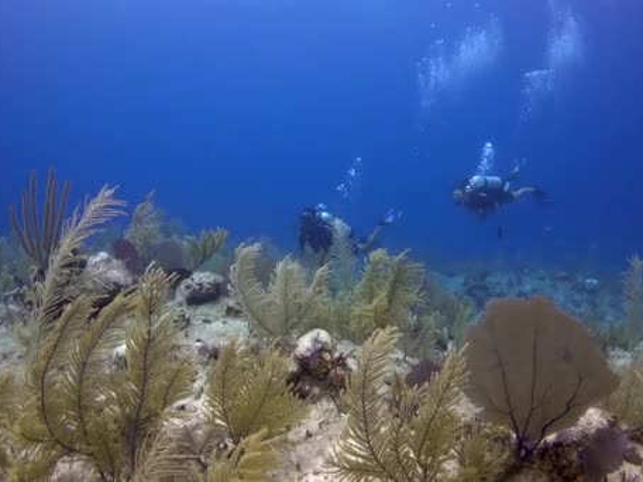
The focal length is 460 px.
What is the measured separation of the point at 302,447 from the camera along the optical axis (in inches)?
141

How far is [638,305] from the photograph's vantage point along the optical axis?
338 inches

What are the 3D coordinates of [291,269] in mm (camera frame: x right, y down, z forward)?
(-325, 321, 5107)

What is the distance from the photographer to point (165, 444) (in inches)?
105

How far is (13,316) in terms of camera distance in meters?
6.88

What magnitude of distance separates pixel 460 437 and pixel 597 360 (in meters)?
1.10

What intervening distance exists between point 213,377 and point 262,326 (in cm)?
218

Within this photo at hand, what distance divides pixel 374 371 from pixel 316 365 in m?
2.01

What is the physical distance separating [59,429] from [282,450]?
1413 mm

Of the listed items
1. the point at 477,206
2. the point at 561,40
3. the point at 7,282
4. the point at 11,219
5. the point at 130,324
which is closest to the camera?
the point at 130,324

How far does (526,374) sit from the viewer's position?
2.90m

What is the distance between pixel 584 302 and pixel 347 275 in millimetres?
13494

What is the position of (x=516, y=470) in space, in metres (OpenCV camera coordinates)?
(1.29, 1.51, 2.95)

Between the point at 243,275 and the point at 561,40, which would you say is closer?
the point at 243,275

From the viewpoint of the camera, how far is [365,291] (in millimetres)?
5803

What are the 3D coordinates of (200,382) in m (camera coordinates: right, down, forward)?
(-1.20, 1.43, 4.72)

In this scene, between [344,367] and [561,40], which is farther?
[561,40]

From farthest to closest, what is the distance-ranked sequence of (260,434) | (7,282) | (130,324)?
(7,282), (130,324), (260,434)

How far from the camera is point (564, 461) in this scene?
290cm

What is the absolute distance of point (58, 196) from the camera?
24.6ft

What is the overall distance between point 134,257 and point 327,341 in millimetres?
4648

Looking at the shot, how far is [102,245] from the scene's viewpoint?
1494 centimetres

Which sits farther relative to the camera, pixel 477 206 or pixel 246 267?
pixel 477 206
